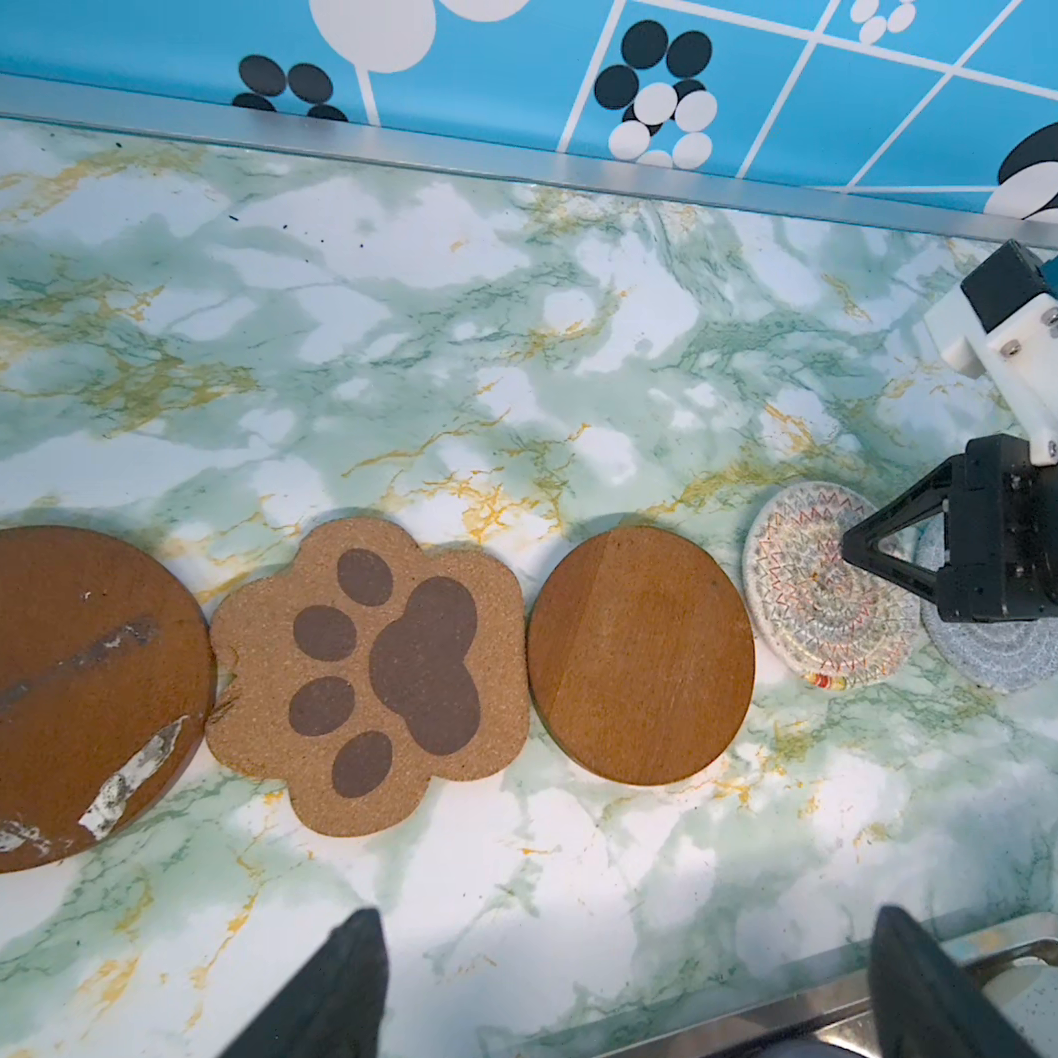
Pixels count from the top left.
From the lens, the cork paw is about 27.5 centimetres away.
The real width of the cork paw is roughly 11.5 centimetres.
The distance from the cork paw at (366, 647) to the scuffed brown disc at (19, 677) is 11.4 centimetres.
